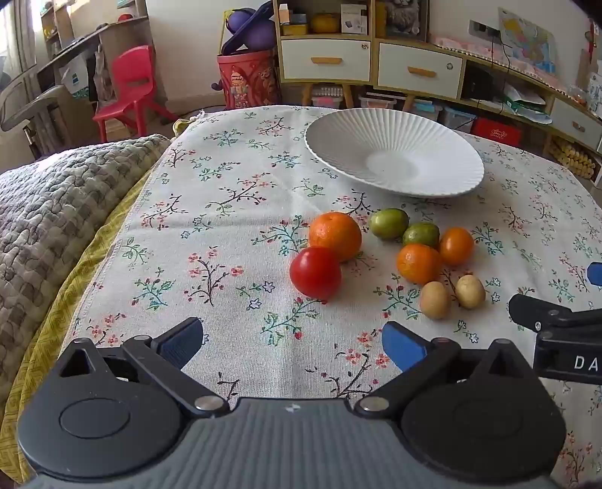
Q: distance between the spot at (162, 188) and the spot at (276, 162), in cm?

14.0 cm

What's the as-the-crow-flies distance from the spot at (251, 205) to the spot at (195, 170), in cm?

10.7 cm

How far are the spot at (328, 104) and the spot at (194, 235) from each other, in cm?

110.4 cm

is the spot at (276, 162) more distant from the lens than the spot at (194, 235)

Yes

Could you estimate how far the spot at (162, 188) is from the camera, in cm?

30.1 cm

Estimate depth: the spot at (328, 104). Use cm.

110.2 cm

